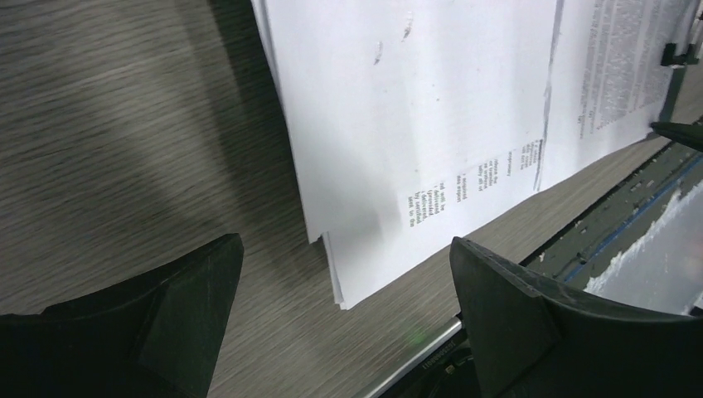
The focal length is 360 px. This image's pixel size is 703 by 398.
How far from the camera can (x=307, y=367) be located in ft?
0.703

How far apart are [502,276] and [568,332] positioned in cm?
3.0

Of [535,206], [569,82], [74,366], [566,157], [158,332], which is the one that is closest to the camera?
[74,366]

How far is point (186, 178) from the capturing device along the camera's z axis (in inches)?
5.61

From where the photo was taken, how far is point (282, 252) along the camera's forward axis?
178 millimetres

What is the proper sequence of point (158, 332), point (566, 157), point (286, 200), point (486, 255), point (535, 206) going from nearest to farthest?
point (158, 332)
point (486, 255)
point (286, 200)
point (566, 157)
point (535, 206)

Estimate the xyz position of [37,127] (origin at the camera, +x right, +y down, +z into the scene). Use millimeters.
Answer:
(-101, -23, 113)

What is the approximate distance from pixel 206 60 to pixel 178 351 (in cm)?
10.0

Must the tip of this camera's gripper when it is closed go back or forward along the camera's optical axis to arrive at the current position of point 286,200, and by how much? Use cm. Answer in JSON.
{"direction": "forward", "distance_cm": 2.0}

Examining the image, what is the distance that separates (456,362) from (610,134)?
20.7 cm

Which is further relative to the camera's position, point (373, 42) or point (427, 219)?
point (427, 219)

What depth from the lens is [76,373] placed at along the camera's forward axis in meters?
0.061

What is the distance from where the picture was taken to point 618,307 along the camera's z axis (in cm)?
7.8

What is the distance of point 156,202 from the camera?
0.139m

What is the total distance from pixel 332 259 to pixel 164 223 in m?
0.070

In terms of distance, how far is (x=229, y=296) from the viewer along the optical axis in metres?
0.135

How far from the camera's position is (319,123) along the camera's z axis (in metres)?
0.129

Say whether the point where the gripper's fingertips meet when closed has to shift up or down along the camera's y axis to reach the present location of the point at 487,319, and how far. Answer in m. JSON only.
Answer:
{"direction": "down", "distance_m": 0.019}

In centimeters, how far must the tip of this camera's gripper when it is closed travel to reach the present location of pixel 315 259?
4.5

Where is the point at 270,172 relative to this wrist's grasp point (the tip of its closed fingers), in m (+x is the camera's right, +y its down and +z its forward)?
(-0.033, -0.030, 0.011)

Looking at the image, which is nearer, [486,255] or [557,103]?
[486,255]

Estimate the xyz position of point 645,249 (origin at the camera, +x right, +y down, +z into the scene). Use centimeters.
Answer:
(38.3, 6.6, 46.2)

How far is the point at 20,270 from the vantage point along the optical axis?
12.4cm

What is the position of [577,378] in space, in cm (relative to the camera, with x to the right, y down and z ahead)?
(4.3, 3.4, 6.7)

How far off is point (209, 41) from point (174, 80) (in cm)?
1.9

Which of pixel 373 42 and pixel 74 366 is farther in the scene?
pixel 373 42

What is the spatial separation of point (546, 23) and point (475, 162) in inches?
3.15
